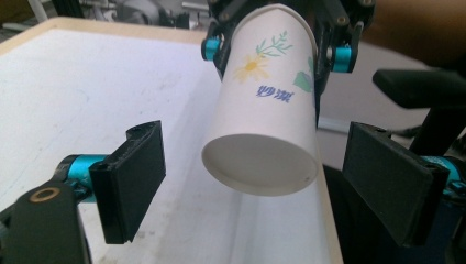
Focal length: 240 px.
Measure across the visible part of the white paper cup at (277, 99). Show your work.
Real span ≈ 4.7 cm
Opposite edges: (218, 101), (313, 99)
Span in the image = √((313 - 218)² + (101 - 99)²) = 95 px
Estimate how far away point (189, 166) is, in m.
0.26
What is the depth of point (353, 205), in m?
0.36
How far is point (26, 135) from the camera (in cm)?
27.4
